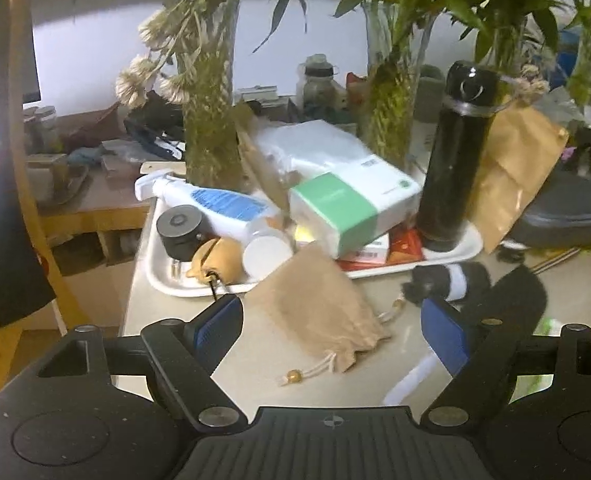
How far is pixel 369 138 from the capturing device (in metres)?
0.537

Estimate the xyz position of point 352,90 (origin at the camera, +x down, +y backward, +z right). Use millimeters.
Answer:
(-345, -838, 129)

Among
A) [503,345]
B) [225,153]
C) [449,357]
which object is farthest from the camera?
[225,153]

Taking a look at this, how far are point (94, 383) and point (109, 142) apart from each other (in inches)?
30.70

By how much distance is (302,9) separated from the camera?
0.862m

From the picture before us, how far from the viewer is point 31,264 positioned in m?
0.471

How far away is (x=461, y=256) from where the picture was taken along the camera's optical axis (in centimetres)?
45.3

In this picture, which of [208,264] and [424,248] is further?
[424,248]

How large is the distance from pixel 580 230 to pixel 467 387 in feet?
1.658

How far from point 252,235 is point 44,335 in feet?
2.743

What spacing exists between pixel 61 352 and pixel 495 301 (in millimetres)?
381

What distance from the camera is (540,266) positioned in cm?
44.9

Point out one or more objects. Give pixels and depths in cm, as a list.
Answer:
- table (263, 366): 34.6 cm
- tan drawstring pouch (323, 313): 37.2 cm
- upright black flask (456, 162): 41.1 cm
- white tray (465, 246): 48.0 cm

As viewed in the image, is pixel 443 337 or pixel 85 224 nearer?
pixel 443 337

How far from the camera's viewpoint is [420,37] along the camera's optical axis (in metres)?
0.433

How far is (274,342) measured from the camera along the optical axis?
1.212 feet

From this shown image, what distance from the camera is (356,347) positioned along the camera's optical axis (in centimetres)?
34.3

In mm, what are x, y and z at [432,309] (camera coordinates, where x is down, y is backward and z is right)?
(25, -129, 48)
